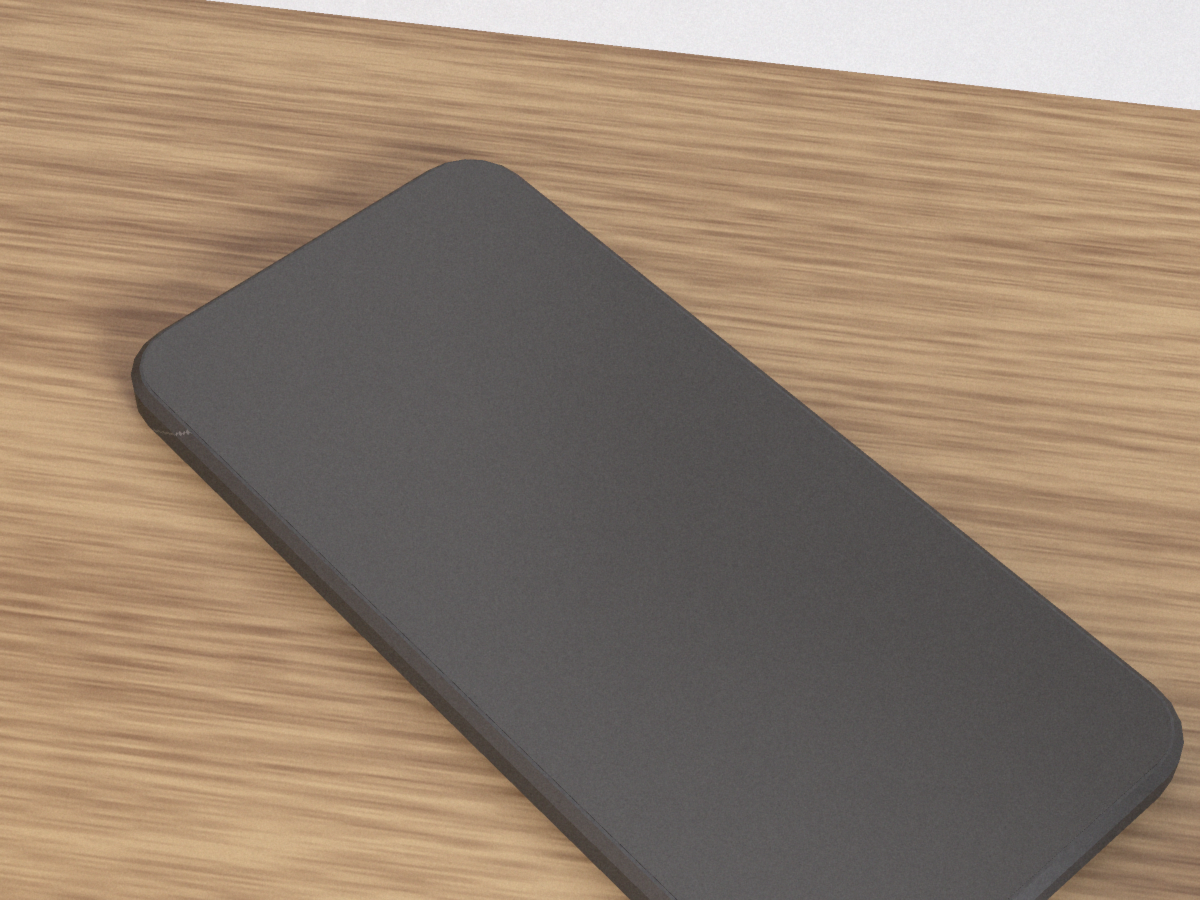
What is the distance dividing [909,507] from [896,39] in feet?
5.102

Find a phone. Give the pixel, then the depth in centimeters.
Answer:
[649, 567], 33.8 centimeters

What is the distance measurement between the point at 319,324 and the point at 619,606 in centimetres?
7.1

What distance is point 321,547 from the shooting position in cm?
33.9

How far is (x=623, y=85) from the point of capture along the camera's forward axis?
1.361 feet

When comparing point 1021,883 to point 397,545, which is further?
point 397,545

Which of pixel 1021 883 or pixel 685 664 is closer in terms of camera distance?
pixel 1021 883

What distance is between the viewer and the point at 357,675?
33.5 centimetres

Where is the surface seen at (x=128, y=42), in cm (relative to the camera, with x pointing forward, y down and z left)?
(41.9, -7.3, 8.5)

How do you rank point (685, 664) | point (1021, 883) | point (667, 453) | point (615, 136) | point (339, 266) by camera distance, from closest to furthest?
1. point (1021, 883)
2. point (685, 664)
3. point (667, 453)
4. point (339, 266)
5. point (615, 136)

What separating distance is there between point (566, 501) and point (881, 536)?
0.047 meters

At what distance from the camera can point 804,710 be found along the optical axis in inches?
12.72

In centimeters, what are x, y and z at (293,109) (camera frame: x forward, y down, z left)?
(40.9, -6.0, 5.4)

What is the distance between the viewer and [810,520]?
34.4cm

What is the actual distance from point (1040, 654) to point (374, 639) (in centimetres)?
9.5

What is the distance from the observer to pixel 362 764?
1.069 feet

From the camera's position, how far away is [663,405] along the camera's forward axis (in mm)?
357

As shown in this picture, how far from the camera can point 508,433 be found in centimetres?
35.3
